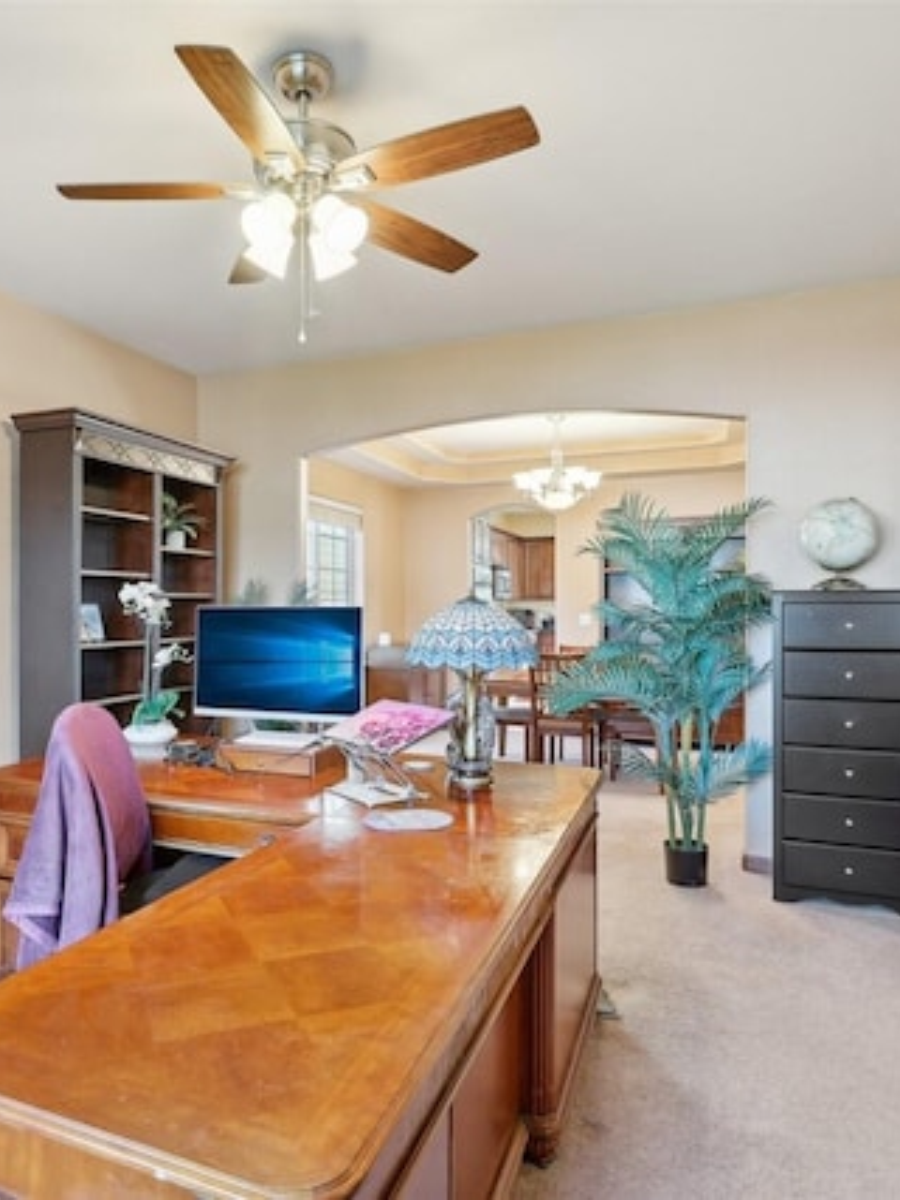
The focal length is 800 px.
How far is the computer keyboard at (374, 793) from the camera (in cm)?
199.3
